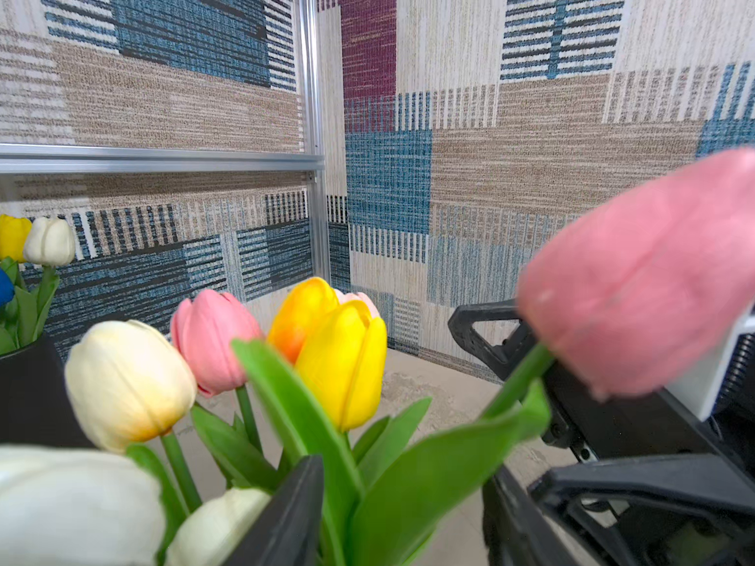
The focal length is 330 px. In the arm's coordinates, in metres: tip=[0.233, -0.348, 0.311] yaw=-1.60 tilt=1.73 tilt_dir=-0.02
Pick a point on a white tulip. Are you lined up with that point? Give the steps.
White tulip: at (68, 495)
Spot straight below the gripper: (395, 474)
Offset right in the picture ≈ -0.078 m
Offset up in the picture ≈ -0.013 m
Picture right, in the arm's axes = (cos(yaw), sin(yaw)) = (cos(-1.60), sin(-1.60)) = (-0.029, -1.000)
Picture up, in the arm's axes = (-sin(yaw), cos(yaw)) = (1.000, -0.029)
Move = offset right · picture right + offset up · picture up = -0.078 · (-0.029, -1.000) + (-0.013) · (1.000, -0.029) = (-0.011, 0.078) m
Goal = tip + move = (0.233, -0.348) + (-0.011, 0.078) = (0.222, -0.270) m
Distance to move = √((-0.011)² + 0.078²) = 0.079 m
Lined up (within 0.02 m)? 0.079 ≥ 0.02, so no
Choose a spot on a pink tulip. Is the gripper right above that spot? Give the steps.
Pink tulip: at (209, 321)
Spot straight below the gripper: (395, 474)
Offset right in the picture ≈ -0.072 m
Offset up in the picture ≈ 0.044 m
Picture right, in the arm's axes = (cos(yaw), sin(yaw)) = (cos(-1.60), sin(-1.60)) = (-0.029, -1.000)
Picture up, in the arm's axes = (-sin(yaw), cos(yaw)) = (1.000, -0.029)
Move = offset right · picture right + offset up · picture up = -0.072 · (-0.029, -1.000) + 0.044 · (1.000, -0.029) = (0.046, 0.071) m
Goal = tip + move = (0.233, -0.348) + (0.046, 0.071) = (0.279, -0.277) m
Distance to move = √(0.046² + 0.071²) = 0.085 m
Lined up (within 0.02 m)? 0.085 ≥ 0.02, so no
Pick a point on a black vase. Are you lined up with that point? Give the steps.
Black vase: at (6, 393)
Spot straight below the gripper: (395, 474)
Offset right in the picture ≈ -0.366 m
Offset up in the picture ≈ 0.195 m
Picture right, in the arm's axes = (cos(yaw), sin(yaw)) = (cos(-1.60), sin(-1.60)) = (-0.029, -1.000)
Picture up, in the arm's axes = (-sin(yaw), cos(yaw)) = (1.000, -0.029)
Move = offset right · picture right + offset up · picture up = -0.366 · (-0.029, -1.000) + 0.195 · (1.000, -0.029) = (0.206, 0.360) m
Goal = tip + move = (0.233, -0.348) + (0.206, 0.360) = (0.439, 0.012) m
Distance to move = √(0.206² + 0.360²) = 0.415 m
Lined up (within 0.02 m)? 0.415 ≥ 0.02, so no
